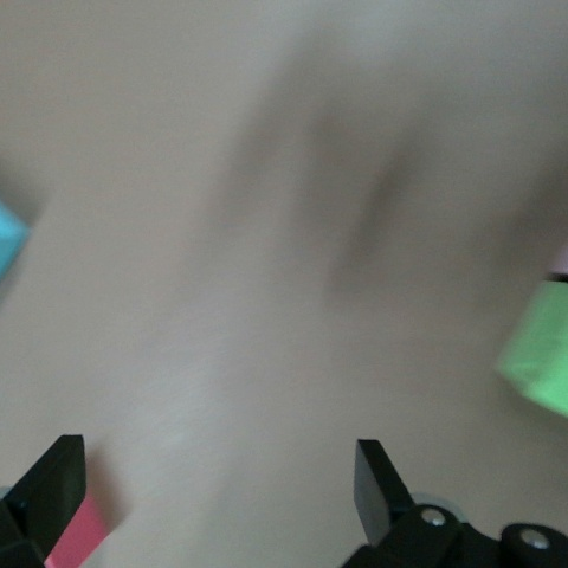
Query: how to center the jaws on the green block at (562, 360)? left or right, up or down, how much
Give it in inches. Return JSON. Positive means left and up.
Result: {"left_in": -6.4, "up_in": 0.9}
Query: Say the depth of the green block at (562, 360). Give it in inches. Return JSON.
Result: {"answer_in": 8.7}
